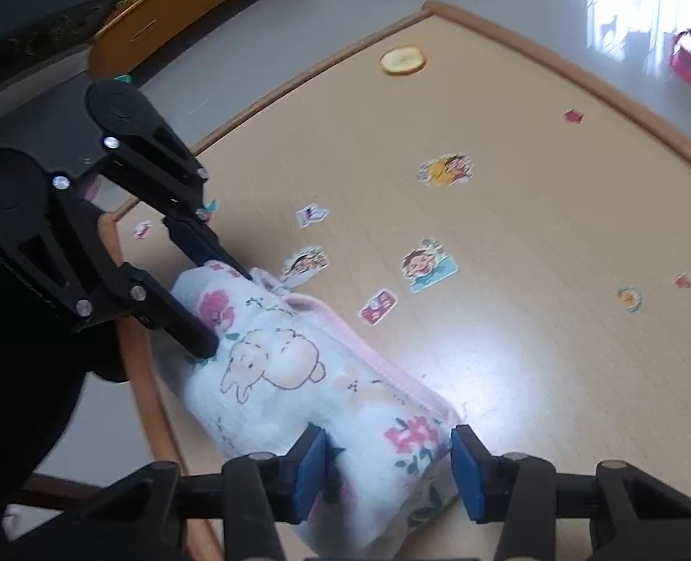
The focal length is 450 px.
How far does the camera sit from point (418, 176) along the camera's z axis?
29.6cm

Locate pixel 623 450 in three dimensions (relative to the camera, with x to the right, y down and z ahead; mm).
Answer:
(132, 78, 173)

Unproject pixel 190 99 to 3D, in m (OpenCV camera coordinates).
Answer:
(-0.563, -0.655, 1.469)

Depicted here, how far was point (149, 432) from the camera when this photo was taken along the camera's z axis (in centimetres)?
26.4

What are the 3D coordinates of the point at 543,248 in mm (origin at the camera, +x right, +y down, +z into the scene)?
(112, -20, 240)

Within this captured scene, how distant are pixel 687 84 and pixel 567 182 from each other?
99.6cm

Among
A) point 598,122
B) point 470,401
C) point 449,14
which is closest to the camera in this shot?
point 470,401

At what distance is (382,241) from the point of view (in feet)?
0.916

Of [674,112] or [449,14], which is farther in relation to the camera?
[674,112]

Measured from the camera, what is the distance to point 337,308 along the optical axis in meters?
0.265

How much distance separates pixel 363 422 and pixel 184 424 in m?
0.171

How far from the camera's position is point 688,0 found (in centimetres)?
98.2

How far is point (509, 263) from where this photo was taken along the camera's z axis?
243mm

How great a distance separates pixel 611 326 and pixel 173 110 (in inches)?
63.90

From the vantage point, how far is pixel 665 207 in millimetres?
224

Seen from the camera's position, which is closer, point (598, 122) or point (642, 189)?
point (642, 189)

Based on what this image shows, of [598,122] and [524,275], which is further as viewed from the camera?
[598,122]

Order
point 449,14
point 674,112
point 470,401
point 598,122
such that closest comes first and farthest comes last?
point 470,401
point 598,122
point 449,14
point 674,112

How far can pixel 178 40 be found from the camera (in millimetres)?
1710

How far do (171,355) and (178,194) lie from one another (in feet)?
0.291

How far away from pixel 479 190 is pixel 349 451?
0.650ft

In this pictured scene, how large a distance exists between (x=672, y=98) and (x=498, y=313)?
3.291 feet

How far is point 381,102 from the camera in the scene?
1.145ft
